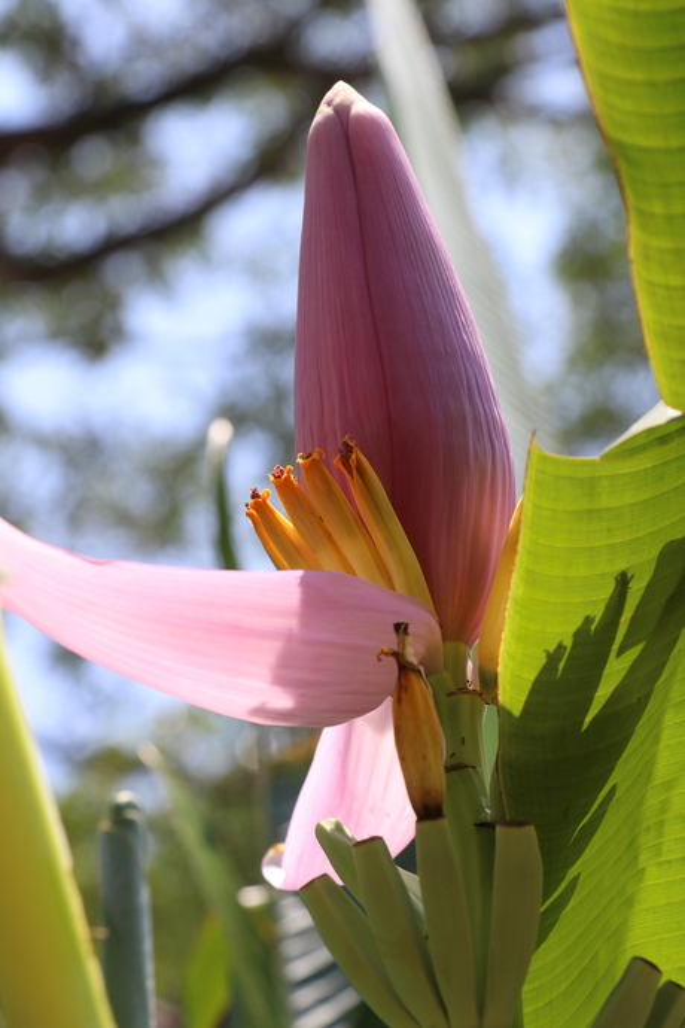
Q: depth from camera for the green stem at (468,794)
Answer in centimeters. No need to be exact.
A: 38 cm
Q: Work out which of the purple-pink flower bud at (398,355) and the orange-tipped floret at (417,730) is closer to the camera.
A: The orange-tipped floret
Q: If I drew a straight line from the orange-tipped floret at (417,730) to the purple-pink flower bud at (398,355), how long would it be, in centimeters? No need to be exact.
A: 10 cm
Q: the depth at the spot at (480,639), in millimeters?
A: 414 mm
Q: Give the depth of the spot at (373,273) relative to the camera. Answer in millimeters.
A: 412 mm
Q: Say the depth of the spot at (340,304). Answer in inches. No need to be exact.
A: 16 in
